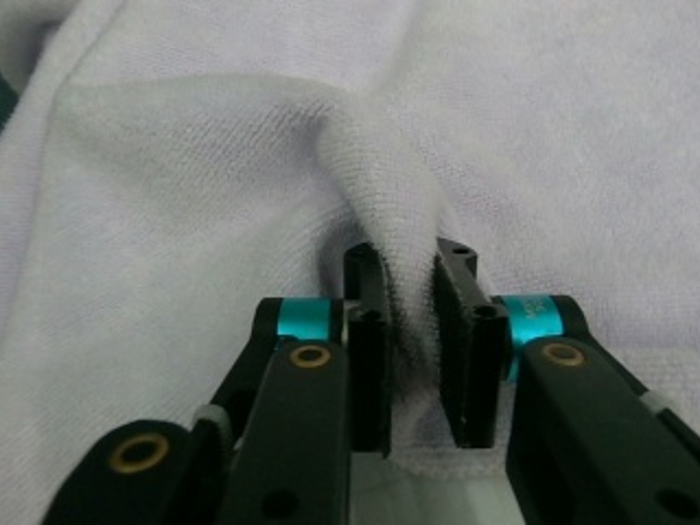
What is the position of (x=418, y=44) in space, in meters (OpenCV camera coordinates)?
(0.024, -0.076, 0.166)

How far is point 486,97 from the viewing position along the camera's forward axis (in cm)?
15.4

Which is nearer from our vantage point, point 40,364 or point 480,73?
point 40,364

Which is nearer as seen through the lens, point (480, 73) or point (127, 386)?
point (127, 386)

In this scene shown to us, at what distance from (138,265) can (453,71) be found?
11.7cm

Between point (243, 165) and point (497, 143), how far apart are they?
0.246 feet

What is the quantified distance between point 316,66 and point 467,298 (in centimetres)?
11.6

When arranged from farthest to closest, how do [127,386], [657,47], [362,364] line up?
[657,47], [127,386], [362,364]

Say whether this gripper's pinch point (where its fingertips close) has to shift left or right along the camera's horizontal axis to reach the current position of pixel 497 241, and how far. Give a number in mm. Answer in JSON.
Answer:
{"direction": "right", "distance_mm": 28}

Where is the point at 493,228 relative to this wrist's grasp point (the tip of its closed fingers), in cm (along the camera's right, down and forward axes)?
(2.8, -1.7, 1.3)

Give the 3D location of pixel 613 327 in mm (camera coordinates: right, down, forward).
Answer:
(59, 14, 105)

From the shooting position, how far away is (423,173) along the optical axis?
0.373 feet

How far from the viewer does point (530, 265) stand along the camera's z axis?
11.7 centimetres

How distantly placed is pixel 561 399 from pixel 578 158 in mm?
98

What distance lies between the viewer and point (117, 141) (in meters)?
0.12

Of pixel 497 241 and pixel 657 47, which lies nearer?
pixel 497 241

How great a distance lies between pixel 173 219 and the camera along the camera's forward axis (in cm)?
12.9

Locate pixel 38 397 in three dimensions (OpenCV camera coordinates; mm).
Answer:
(-72, 31, 109)

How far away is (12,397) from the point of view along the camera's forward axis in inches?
4.25

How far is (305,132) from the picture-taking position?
0.366 feet

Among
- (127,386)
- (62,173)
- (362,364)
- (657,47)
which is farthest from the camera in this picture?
(657,47)

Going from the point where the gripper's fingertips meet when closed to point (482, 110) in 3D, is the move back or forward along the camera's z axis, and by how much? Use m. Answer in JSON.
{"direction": "forward", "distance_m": 0.038}

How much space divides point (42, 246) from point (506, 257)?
122mm

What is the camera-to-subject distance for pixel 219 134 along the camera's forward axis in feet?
0.38

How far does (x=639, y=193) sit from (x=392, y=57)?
9.3 centimetres

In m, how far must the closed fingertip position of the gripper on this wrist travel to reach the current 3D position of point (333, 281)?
0.01

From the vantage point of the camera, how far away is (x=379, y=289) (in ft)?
0.28
